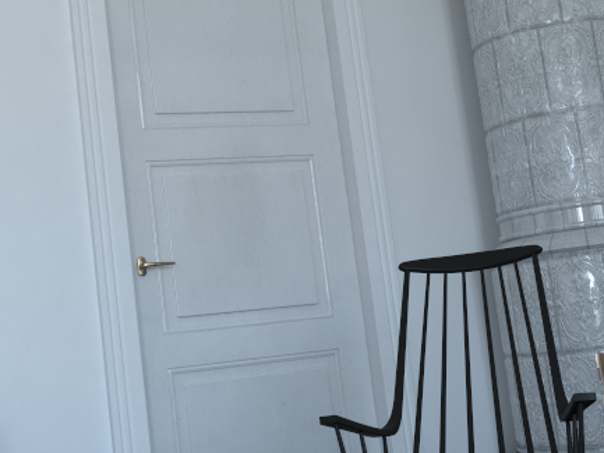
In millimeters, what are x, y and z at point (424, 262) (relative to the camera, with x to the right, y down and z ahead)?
(339, 99, 3484)

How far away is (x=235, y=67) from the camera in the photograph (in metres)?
4.47

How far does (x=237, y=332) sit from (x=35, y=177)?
0.91 m

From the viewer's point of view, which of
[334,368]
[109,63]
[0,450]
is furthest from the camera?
[334,368]

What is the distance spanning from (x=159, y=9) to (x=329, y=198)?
3.09 ft

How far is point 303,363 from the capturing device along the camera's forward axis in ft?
14.6

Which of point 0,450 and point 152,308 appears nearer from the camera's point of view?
point 0,450

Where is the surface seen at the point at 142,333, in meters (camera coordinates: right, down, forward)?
(-0.54, 0.36, 4.15)

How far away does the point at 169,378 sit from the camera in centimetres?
418

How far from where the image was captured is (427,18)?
192 inches

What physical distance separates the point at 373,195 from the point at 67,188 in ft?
3.88

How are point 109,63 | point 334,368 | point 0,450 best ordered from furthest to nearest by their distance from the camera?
point 334,368, point 109,63, point 0,450

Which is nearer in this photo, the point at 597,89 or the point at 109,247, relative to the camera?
the point at 109,247

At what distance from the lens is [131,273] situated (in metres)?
4.07

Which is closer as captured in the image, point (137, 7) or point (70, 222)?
point (70, 222)

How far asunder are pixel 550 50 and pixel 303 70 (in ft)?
2.93

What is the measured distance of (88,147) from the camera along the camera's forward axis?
160 inches

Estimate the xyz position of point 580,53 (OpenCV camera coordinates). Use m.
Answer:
(0.97, -0.61, 4.39)

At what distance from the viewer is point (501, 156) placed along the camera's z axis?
179 inches

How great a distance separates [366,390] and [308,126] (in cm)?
99

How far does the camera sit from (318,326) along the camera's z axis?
4493 mm

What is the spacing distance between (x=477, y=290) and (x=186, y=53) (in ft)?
4.74

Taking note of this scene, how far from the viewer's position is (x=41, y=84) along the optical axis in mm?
4039
